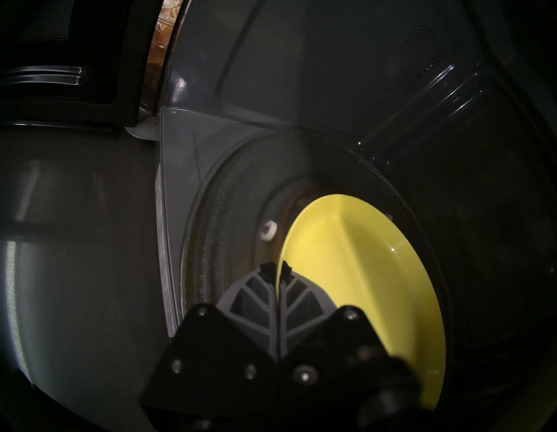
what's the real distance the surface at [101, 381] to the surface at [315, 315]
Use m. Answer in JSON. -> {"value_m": 0.142}
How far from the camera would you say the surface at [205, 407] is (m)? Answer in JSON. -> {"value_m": 0.041}
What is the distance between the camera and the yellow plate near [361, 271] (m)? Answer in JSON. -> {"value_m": 0.190}
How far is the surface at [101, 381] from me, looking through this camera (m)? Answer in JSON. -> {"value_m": 0.098}
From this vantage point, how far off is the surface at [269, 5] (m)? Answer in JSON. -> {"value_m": 0.122}
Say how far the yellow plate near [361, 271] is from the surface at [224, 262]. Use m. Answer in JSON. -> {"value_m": 0.130}
